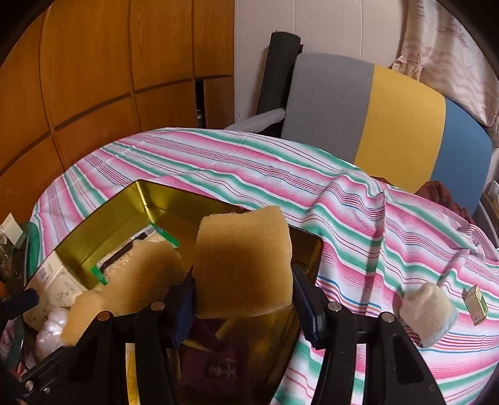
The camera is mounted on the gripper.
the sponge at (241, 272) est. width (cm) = 5.2
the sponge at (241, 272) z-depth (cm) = 9.4
